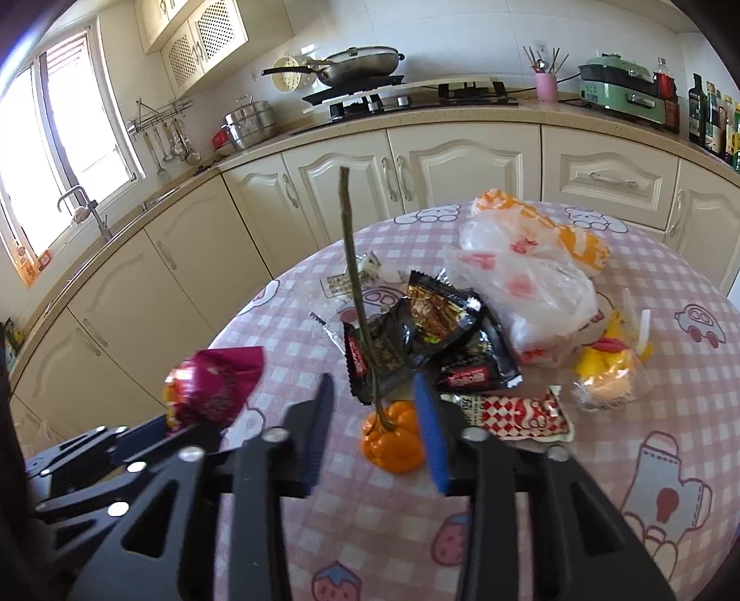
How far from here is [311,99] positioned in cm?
81.4

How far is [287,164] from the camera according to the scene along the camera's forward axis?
892 millimetres

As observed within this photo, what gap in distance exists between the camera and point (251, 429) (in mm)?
170

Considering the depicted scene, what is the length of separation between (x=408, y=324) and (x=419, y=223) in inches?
6.75

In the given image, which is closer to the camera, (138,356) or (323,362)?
(323,362)

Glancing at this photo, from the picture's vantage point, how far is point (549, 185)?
57.5 centimetres

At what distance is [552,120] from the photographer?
0.450 metres

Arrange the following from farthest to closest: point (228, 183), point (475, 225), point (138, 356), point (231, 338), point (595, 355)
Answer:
point (228, 183)
point (138, 356)
point (231, 338)
point (475, 225)
point (595, 355)

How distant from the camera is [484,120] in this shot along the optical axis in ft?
1.772

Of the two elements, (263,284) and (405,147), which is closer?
(405,147)

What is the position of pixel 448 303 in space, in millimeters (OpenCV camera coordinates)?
(48, -4, 179)

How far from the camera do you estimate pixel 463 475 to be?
2.56 inches

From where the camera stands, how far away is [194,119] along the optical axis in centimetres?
122.9

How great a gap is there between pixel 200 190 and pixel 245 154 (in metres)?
0.266

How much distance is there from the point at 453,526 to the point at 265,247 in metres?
1.389

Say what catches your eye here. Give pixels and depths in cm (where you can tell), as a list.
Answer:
- frying pan (361, 63)
- red-and-white checked wrapper (518, 412): 12.9 cm
- clear plastic bag (523, 287)
- small orange pumpkin-shaped fruit (393, 439): 13.0 cm
- pink utensil cup (546, 86)
- small torn clear wrapper (342, 282)

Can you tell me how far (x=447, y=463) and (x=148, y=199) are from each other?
1.808 meters

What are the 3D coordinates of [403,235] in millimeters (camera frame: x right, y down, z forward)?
(33, -79, 296)
